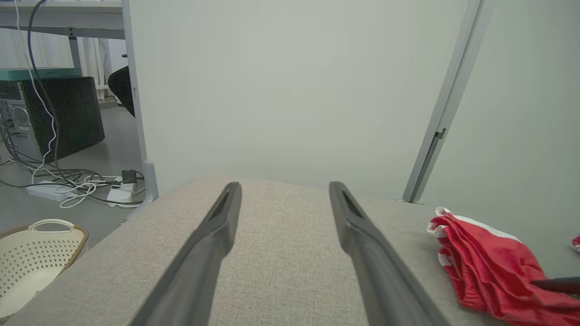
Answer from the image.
[request] Depth estimate for pixel [67, 200], please. I need it in cm. Leave out the unit.
[reply] 98.3
[request] Looking at this photo, is pixel [196, 122] or pixel [460, 59] farther from where the picture was taken?
[reply] pixel [196, 122]
[request] Need depth of pixel [334, 89] from the camera. I need it in cm. Leave out the unit.
[reply] 68.9
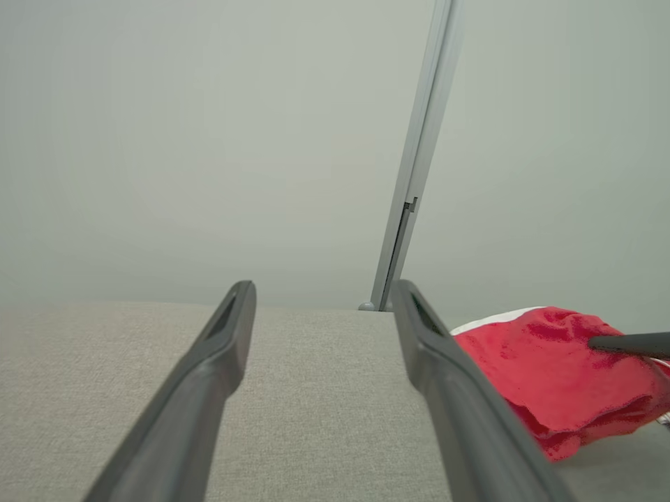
[request] Depth estimate for pixel [465, 258], please. I need it in cm. Leave out the unit.
[reply] 85.1
[request] Need depth of pixel [12, 105] from the camera. I need it in cm. Leave out the unit.
[reply] 55.8
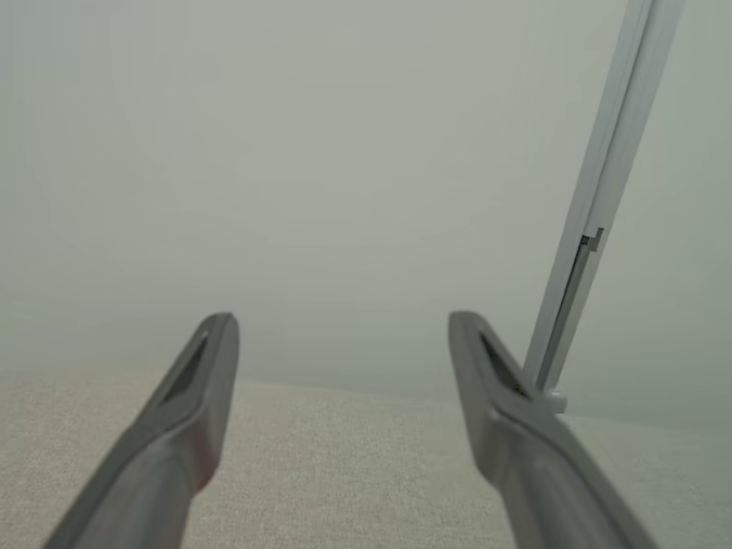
[request] Depth estimate for pixel [616, 148], please. I need it in cm. Leave out the unit.
[reply] 72.5
[request] Need depth of pixel [616, 88] from the camera. I need it in cm. Leave out the unit.
[reply] 69.8
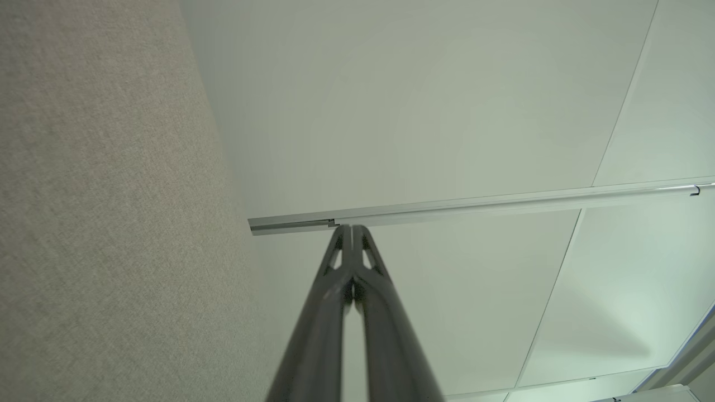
[request] Depth estimate for pixel [420, 24], please. I need it in cm. Leave out the unit.
[reply] 46.0
[request] Need depth of pixel [620, 199] from the camera. I need it in cm. Leave out the unit.
[reply] 66.9
